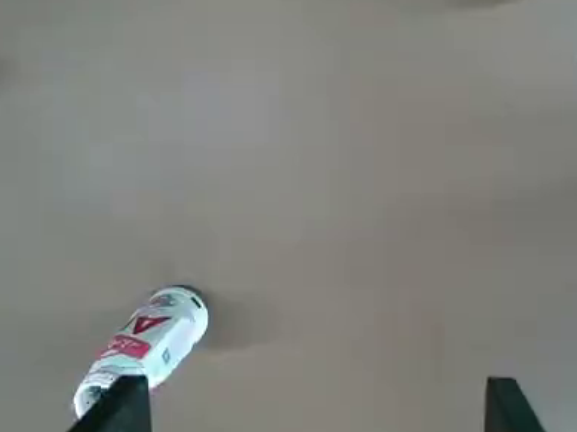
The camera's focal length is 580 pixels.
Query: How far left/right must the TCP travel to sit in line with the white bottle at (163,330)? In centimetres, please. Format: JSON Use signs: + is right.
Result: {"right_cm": -16.9}
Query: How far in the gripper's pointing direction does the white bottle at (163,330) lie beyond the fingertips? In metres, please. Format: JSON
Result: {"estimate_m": 0.349}
